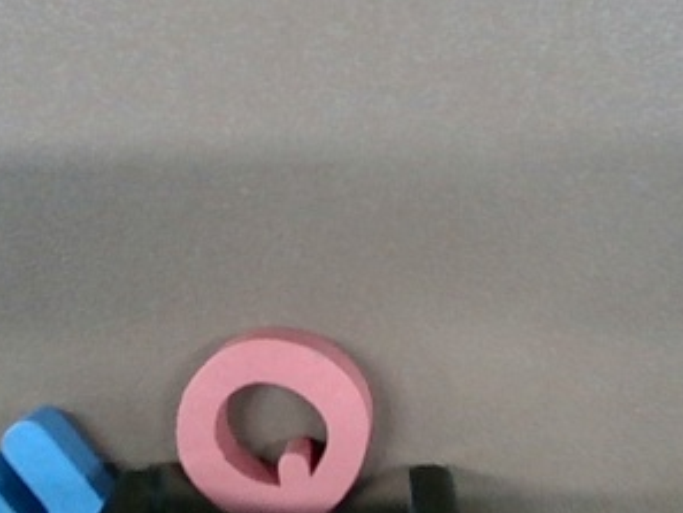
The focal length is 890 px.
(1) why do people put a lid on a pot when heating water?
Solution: It traps heat so the water boils faster.
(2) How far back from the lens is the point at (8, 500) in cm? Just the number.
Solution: 15.8
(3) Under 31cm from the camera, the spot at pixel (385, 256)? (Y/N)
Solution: Y
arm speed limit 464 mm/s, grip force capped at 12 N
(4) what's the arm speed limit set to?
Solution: 464 mm/s
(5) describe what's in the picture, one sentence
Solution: A pink Q-shaped foam-like letter and part of a blue piece lie on a plain grey-brown surface, with dark gripper tips at the bottom edge.
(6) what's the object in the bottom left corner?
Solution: part of a blue toy piece, possibly a letter
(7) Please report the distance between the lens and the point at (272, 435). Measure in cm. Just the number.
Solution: 15.8
